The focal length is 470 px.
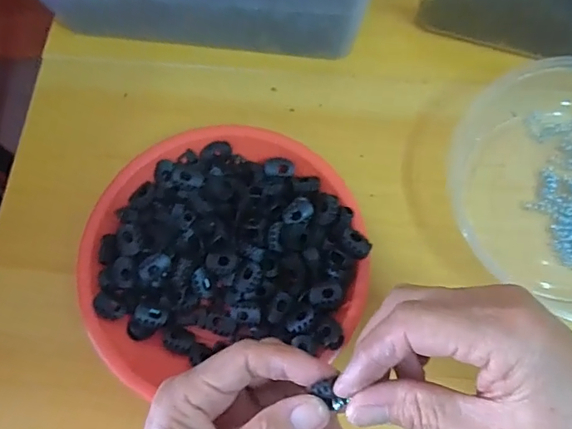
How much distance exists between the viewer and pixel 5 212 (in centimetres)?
37.3

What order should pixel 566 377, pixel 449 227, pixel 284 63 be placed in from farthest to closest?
pixel 284 63 → pixel 449 227 → pixel 566 377

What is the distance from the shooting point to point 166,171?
0.344 m

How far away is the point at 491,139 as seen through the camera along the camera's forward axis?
1.212 feet

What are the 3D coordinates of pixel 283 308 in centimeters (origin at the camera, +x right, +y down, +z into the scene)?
(-0.1, 6.3, 32.0)

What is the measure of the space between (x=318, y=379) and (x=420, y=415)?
0.166 feet

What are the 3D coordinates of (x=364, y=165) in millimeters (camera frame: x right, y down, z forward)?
(61, -39, 371)

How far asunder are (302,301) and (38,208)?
0.789 ft

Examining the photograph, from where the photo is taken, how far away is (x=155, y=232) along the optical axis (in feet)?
1.077

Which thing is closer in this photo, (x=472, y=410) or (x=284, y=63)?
(x=472, y=410)

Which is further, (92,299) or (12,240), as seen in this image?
(12,240)

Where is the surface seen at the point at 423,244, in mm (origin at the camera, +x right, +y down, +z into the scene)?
(104, 23, 359)

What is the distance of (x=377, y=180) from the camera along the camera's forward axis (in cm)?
36.5

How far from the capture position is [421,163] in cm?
36.8

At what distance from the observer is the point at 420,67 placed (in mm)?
392

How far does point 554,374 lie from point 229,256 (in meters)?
0.204

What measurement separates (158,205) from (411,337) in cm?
21.1

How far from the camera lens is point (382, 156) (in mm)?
372

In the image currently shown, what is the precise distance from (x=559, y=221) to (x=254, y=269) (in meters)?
0.226

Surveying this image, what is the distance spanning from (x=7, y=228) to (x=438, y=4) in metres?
0.385

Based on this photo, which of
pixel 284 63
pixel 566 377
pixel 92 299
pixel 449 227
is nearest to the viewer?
pixel 566 377

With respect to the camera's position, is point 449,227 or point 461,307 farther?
point 449,227

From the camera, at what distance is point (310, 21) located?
356mm
